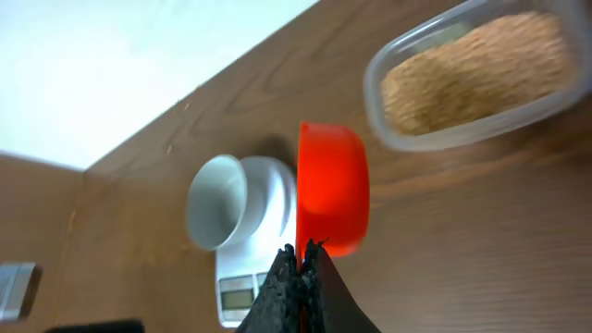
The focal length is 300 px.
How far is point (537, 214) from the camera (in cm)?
24.6
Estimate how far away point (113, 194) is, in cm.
77.9
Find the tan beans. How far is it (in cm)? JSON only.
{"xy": [472, 75], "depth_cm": 25.9}
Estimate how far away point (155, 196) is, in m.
0.640
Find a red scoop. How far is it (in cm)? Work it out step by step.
Pixel: (334, 189)
Opposite edges: (333, 125), (333, 256)
Size in pixels = 256 - 125 = 131 px
Real size ≈ 5.3 cm
Distance = focal length × real size / size in pixels = 300 × 5.3 / 131 = 12.1 cm
